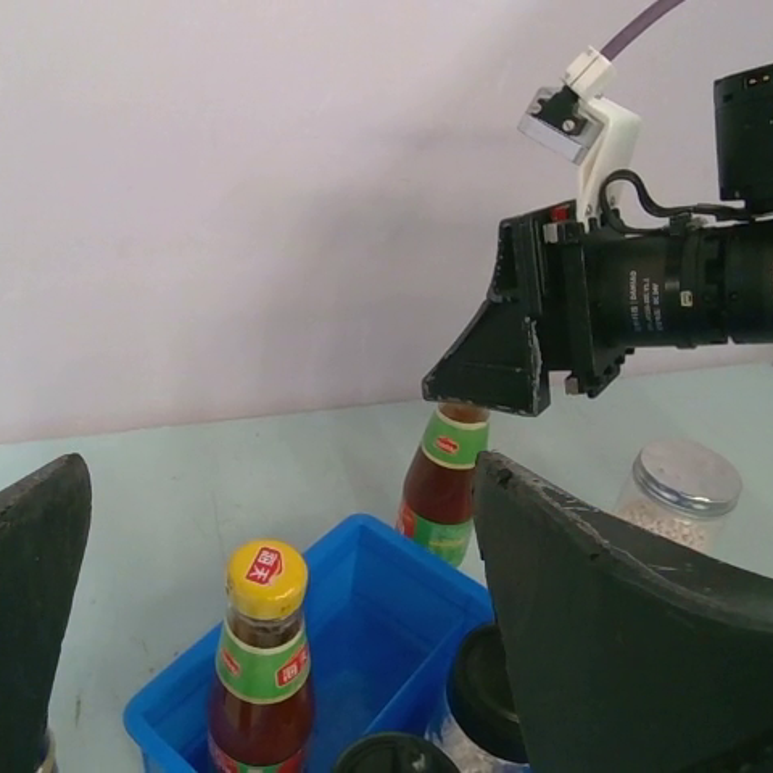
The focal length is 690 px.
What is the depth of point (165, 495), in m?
0.579
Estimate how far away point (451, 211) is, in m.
0.605
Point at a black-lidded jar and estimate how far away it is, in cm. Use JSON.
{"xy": [477, 728], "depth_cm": 32.2}
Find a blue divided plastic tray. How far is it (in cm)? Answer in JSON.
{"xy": [396, 607], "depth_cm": 45.9}
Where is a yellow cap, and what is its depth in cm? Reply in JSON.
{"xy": [268, 572], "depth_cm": 27.3}
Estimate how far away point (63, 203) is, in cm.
52.4
